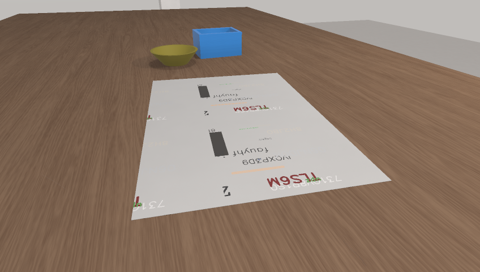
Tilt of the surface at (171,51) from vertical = 39°
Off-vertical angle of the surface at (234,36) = 0°
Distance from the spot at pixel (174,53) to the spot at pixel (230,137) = 33.1 cm
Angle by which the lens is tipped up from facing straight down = 59°
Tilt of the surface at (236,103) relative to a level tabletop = 0°
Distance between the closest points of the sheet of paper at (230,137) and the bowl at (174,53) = 5.9 cm
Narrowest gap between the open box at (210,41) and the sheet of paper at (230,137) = 11.6 cm
